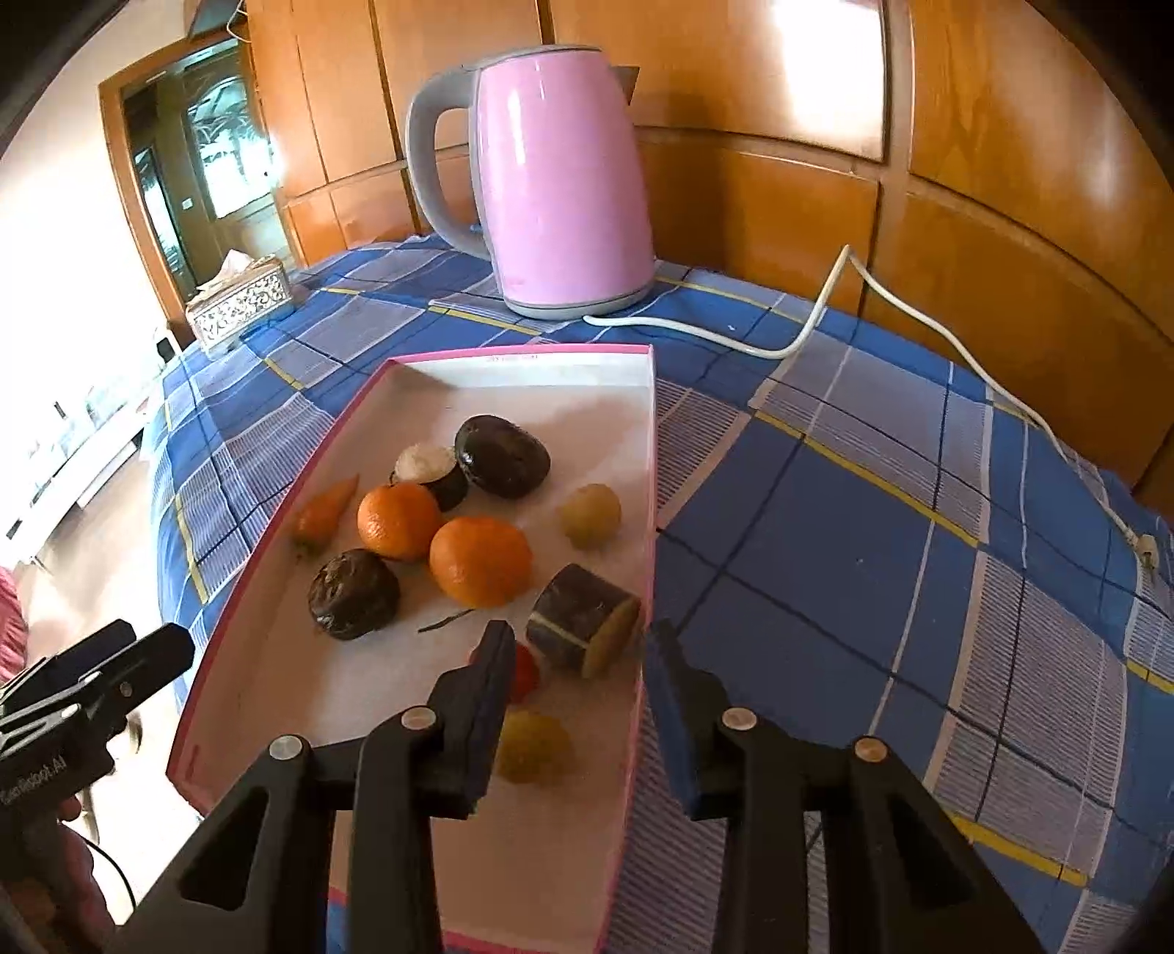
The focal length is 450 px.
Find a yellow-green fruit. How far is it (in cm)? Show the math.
Location: (588, 518)
Edge pixels: (565, 534), (617, 497)
Size in the image = √((617 − 565)² + (534 − 497)²) = 64 px
Physical size ≈ 2.7 cm
Distance from the camera = focal length × physical size ÷ size in the image = 450 × 2.7 ÷ 64 = 19.0 cm
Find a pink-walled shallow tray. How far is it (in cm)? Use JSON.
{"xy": [527, 872], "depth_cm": 11.6}
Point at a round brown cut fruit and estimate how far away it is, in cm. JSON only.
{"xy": [352, 597], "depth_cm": 16.6}
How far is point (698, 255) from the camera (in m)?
0.42
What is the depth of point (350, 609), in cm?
16.5
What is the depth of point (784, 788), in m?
0.06
